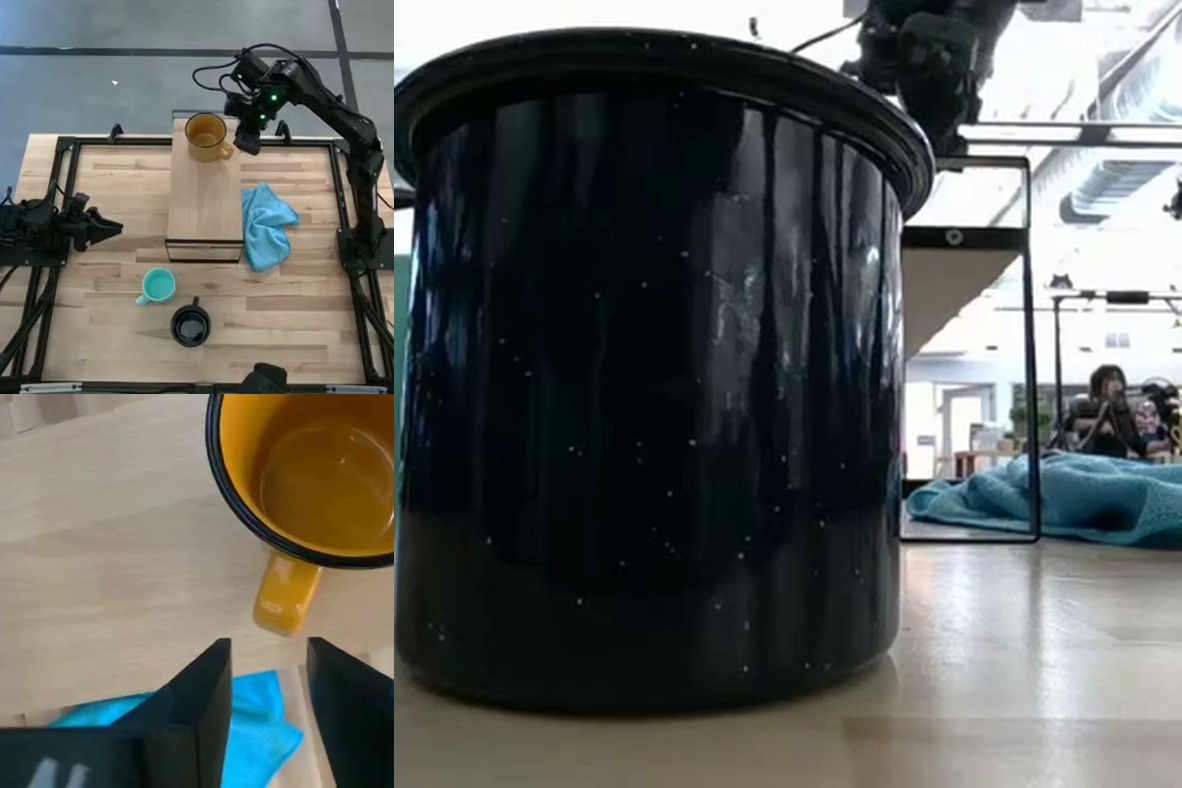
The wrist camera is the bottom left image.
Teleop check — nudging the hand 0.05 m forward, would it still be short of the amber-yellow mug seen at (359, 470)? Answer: Yes
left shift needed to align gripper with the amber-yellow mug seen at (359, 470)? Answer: No
